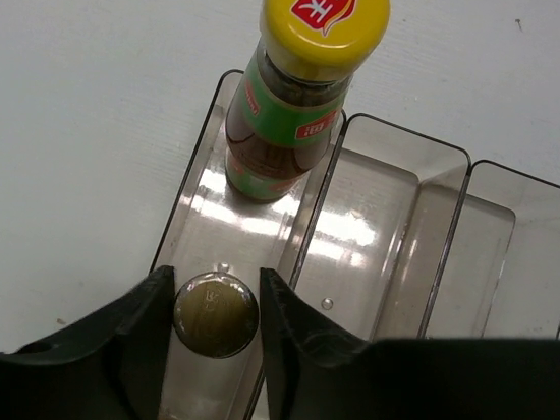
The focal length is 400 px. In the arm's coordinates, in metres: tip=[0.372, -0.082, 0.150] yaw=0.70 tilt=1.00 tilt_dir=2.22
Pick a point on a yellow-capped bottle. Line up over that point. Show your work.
Yellow-capped bottle: pixel (321, 27)
Going straight down, the gripper lands at: (216, 275)
Error right in the image ≈ 0.024 m
Error up in the image ≈ 0.061 m
Image right, in the arm's axes = (cos(yaw), sin(yaw)) = (cos(0.70), sin(0.70)) = (0.765, 0.644)
Image up, in the arm's axes = (-sin(yaw), cos(yaw)) = (-0.644, 0.765)
Move = error right · image right + error up · image up = 0.024 · (0.765, 0.644) + 0.061 · (-0.644, 0.765) = (-0.021, 0.062) m
New position = tip + move = (0.372, -0.082) + (-0.021, 0.062) = (0.351, -0.020) m
Length of the move = √((-0.021)² + 0.062²) = 0.065 m
Lined up already (within 0.02 m)? 0.065 ≥ 0.02, so no
